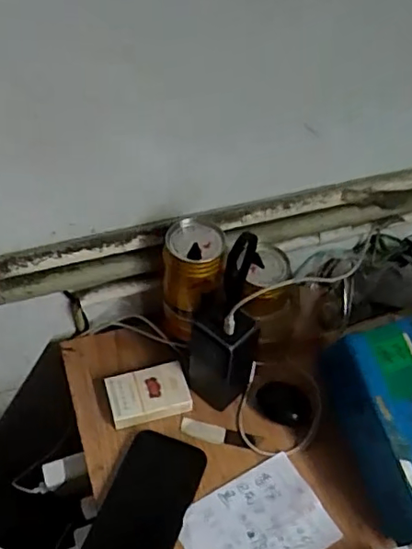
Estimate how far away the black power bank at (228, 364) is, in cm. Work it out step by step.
Opposite edges: (218, 306), (218, 411)
Actual size ≈ 11.4 cm
Apparent size = 411 − 306 = 105 px
Focal length ≈ 570 px
Depth = focal length × actual size / apparent size = 570 × 11.4 / 105 = 61.9 cm
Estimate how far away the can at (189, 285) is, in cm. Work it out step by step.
Opposite edges: (200, 219), (180, 341)
Actual size ≈ 13.5 cm
Apparent size = √((200 − 180)² + (341 − 219)²) = 124 px
Depth = focal length × actual size / apparent size = 570 × 13.5 / 124 = 62.1 cm
